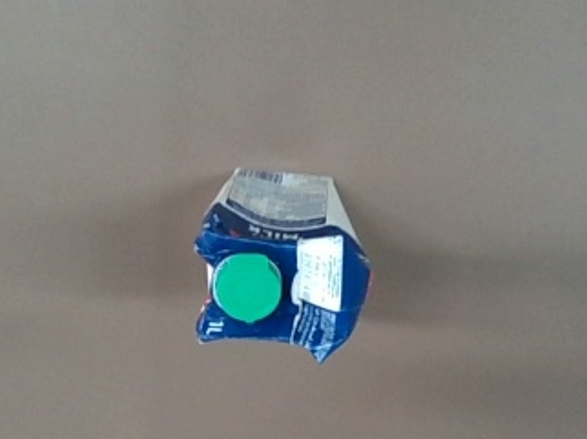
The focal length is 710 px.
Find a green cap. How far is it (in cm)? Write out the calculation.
Pixel: (248, 285)
Edges: (212, 288), (281, 288)
Size in pixels = 281 - 212 = 69 px
Physical size ~ 3.3 cm
Depth = focal length * physical size / size in pixels = 710 * 3.3 / 69 = 34.0 cm
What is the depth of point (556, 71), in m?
0.475
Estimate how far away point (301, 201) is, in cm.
45.0
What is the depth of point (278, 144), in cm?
49.6
